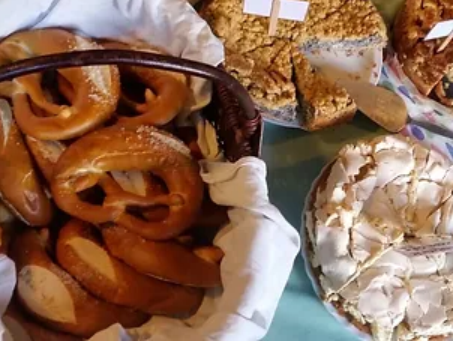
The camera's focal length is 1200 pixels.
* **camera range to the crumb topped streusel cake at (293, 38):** 1.59 m
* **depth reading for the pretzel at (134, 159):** 1.32 m
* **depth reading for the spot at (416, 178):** 1.47 m
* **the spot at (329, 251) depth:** 1.40 m
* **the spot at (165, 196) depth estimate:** 1.33 m
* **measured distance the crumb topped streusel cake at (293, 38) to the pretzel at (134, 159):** 0.35 m
